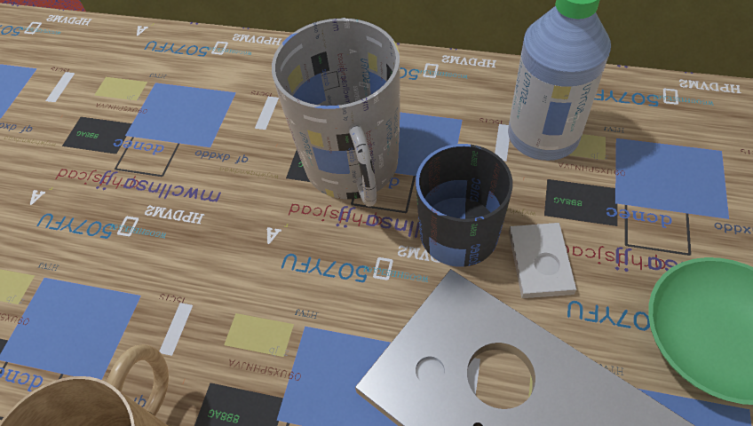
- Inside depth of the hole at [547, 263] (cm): 0.5
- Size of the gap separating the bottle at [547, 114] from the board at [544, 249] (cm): 7.2
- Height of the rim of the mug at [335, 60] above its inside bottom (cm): 12.0
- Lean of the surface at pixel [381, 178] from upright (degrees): 4
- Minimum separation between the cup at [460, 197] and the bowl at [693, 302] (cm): 11.7
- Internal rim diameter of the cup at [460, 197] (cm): 6.7
